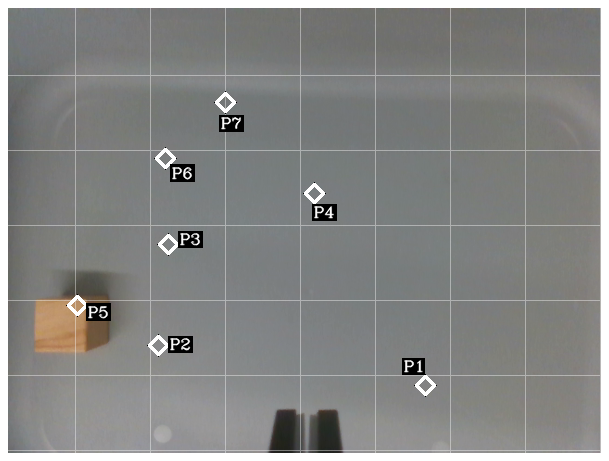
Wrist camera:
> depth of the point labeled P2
0.505 m
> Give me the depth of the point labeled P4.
0.502 m
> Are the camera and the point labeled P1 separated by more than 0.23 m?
yep
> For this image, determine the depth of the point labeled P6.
0.509 m
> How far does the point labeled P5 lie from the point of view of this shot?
0.466 m
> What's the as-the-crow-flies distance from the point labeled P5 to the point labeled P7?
0.214 m
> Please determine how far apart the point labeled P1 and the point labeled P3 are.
0.257 m
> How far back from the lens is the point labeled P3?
0.507 m
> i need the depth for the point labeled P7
0.507 m
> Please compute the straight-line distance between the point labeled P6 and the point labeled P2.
0.167 m
